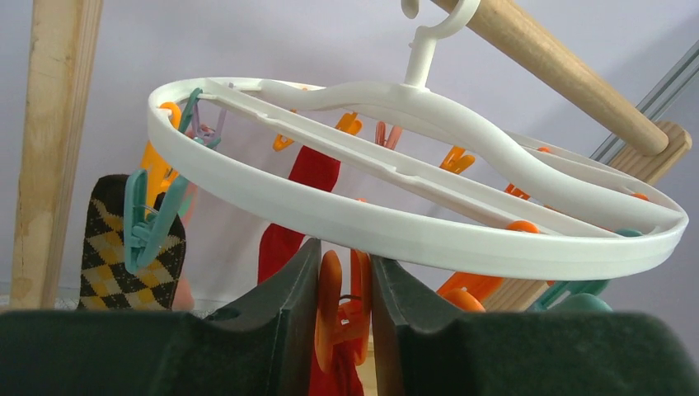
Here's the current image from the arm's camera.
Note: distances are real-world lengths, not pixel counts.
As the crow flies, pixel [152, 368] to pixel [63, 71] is 20.6 centimeters.
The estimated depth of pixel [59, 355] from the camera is 3.1 centimeters.
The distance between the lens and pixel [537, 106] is 57.8 centimeters.
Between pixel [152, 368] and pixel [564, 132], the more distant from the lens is pixel [564, 132].
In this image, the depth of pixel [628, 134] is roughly 35.1 centimeters.
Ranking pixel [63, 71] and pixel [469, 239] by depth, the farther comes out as pixel [63, 71].
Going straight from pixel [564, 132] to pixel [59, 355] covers 74.2 centimeters.
